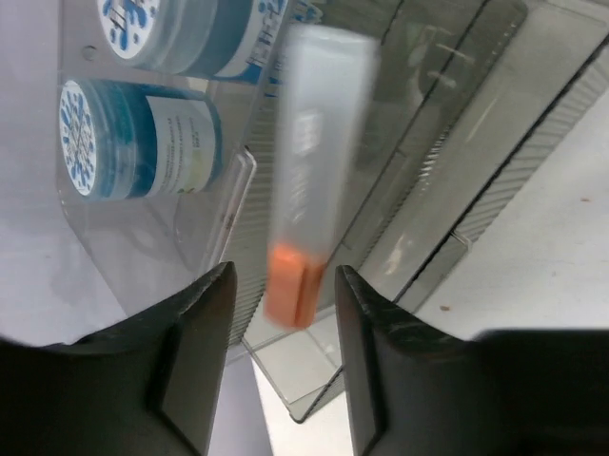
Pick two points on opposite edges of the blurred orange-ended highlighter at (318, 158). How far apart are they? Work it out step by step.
Real size ≈ 10.3 cm
Edges: (296, 329), (335, 28)
Size in pixels = √((335 - 296)² + (329 - 28)²) = 304 px
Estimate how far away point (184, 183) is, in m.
0.215
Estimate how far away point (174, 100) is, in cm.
20.3
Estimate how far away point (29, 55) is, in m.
0.335
